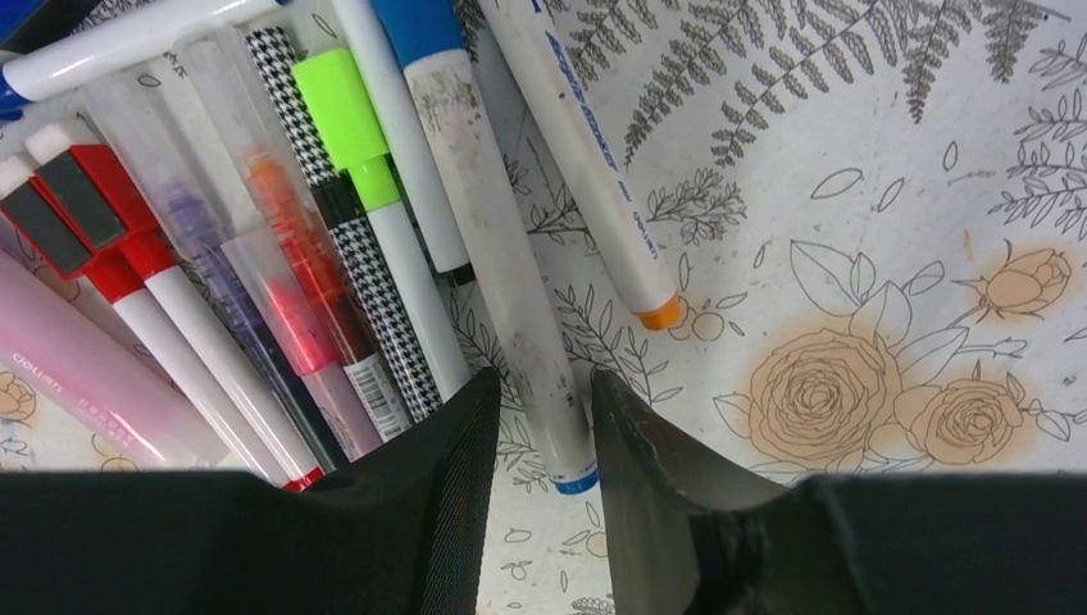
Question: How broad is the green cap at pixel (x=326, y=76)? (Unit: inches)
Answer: 0.5 in.

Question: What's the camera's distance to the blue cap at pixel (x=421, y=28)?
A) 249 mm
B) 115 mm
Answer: B

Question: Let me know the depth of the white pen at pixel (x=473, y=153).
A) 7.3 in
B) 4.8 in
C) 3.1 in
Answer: B

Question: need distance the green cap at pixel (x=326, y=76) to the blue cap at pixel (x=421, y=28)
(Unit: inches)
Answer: 1.0 in.

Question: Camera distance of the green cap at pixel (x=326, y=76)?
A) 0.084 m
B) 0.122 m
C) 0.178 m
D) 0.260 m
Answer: B

